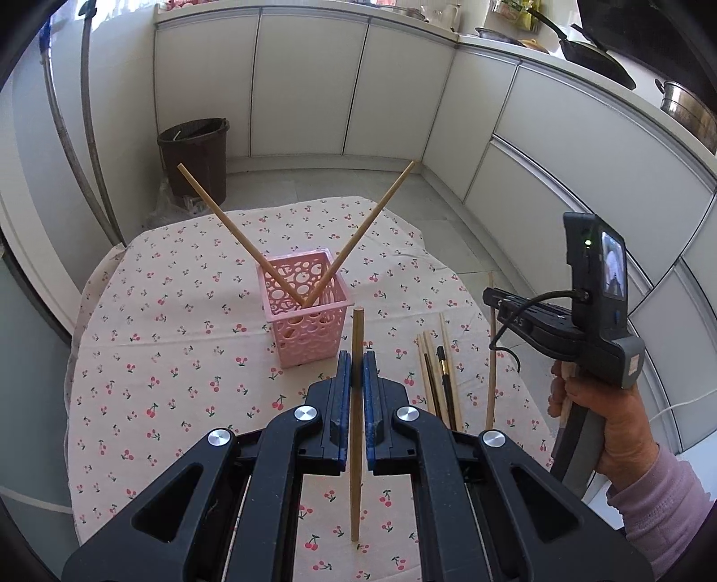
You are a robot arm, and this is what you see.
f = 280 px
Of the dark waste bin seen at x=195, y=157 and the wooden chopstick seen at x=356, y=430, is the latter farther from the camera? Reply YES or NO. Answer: NO.
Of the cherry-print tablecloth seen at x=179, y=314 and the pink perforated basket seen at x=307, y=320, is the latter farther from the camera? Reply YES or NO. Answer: NO.
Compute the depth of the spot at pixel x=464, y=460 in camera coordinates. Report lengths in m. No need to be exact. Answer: ~0.06 m.
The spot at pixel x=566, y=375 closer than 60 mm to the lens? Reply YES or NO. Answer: NO.
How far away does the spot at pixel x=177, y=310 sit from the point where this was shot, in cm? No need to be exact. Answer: ~30 cm.
